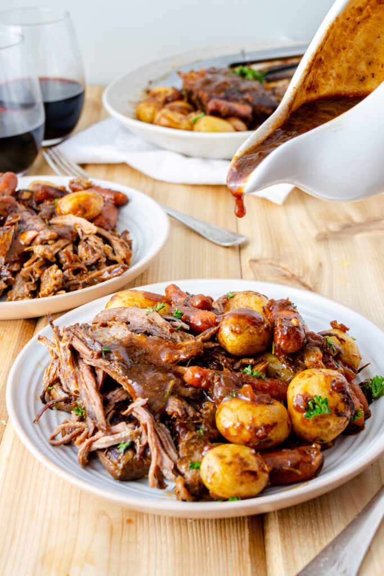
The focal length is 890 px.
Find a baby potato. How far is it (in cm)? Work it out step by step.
Position in the image: (322, 392)
Edge pixels: (318, 368), (320, 442)
Size in the image = sqrt((320 - 318)**2 + (442 - 368)**2) = 74 px
True size ~ 5.0 cm
Depth = focal length * true size / size in the image = 890 * 5.0 / 74 = 60.1 cm
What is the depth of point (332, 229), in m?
0.89
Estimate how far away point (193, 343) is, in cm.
62.8
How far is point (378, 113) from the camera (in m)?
0.59
